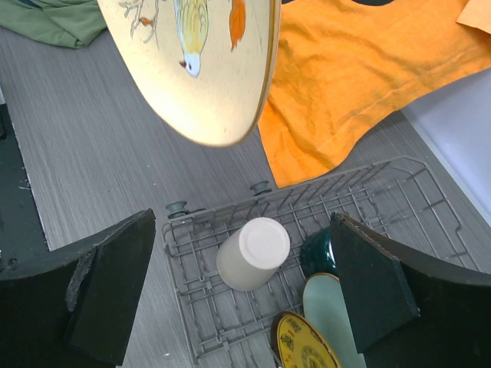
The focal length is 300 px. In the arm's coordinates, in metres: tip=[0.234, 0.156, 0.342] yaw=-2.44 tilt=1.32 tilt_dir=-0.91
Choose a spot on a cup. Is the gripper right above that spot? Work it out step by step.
Cup: at (249, 257)
Spot straight below the gripper: (206, 288)
Offset right in the picture ≈ 0.039 m
Offset up in the picture ≈ 0.020 m
Picture right, in the arm's axes = (cos(yaw), sin(yaw)) = (cos(-2.44), sin(-2.44)) = (-0.764, -0.645)
Picture up, in the arm's axes = (-sin(yaw), cos(yaw)) = (0.645, -0.764)
Move = offset right × picture right + offset up × picture up = 0.039 × (-0.764, -0.645) + 0.020 × (0.645, -0.764) = (-0.017, -0.040) m
New position = tip + move = (0.234, 0.156) + (-0.017, -0.040) = (0.217, 0.116) m
Length of the move = √((-0.017)² + (-0.040)²) = 0.043 m
Lined up (within 0.02 m)? 0.043 ≥ 0.02, so no
